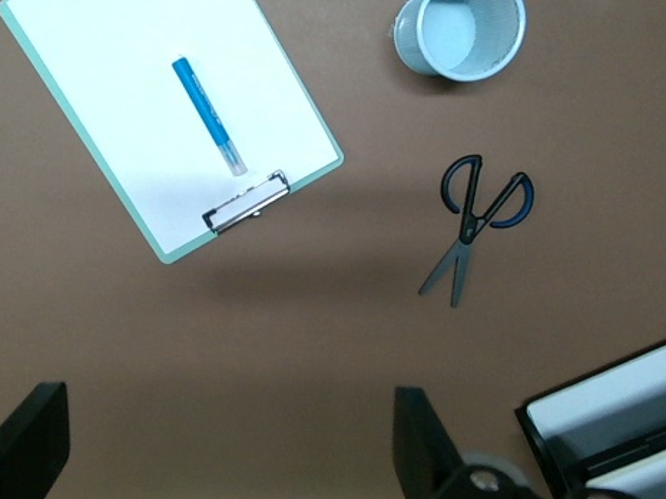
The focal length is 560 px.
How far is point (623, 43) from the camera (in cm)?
54.6
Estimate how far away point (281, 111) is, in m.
0.559
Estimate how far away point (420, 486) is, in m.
0.122
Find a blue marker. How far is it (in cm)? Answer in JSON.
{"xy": [181, 66], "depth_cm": 54.1}
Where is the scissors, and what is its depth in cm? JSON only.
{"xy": [471, 224], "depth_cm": 57.9}
